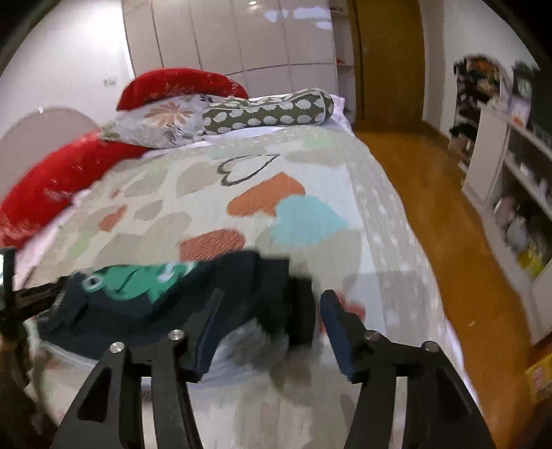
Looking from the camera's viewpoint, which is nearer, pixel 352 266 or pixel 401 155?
pixel 352 266

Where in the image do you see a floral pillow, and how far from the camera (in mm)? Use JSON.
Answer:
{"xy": [162, 121], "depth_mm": 592}

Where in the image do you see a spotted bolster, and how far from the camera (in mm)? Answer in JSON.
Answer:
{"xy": [269, 111], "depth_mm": 549}

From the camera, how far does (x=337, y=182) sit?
300 millimetres

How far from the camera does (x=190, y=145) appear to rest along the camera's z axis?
0.601 m

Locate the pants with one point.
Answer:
(241, 276)

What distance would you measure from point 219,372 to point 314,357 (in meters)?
0.080

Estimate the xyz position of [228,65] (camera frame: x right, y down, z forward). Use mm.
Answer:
(-416, -1628, 1493)

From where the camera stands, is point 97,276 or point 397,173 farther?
point 397,173

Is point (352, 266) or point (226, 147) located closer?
point (352, 266)

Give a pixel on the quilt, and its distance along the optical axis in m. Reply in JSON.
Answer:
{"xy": [310, 165], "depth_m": 0.351}

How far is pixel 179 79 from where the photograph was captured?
0.617m

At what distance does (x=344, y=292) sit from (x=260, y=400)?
123 mm

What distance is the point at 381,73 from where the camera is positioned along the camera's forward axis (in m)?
1.700

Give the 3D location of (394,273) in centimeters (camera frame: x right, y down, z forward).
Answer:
(12.8, 3.8, 19.5)

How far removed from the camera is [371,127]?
2027 millimetres

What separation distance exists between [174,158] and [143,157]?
0.253 meters

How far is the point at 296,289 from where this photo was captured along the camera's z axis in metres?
0.173

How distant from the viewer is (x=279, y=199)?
0.968 feet

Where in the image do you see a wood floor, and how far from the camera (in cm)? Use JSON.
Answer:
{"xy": [431, 207], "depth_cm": 101.1}

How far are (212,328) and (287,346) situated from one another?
0.090 meters

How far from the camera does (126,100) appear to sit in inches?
21.60
